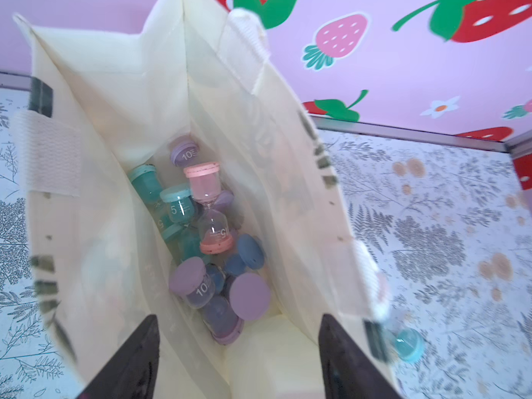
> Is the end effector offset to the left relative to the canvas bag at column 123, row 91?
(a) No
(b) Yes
(a)
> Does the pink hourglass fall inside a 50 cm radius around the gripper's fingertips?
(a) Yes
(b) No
(a)
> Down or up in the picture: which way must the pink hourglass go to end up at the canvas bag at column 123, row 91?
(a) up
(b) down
(a)
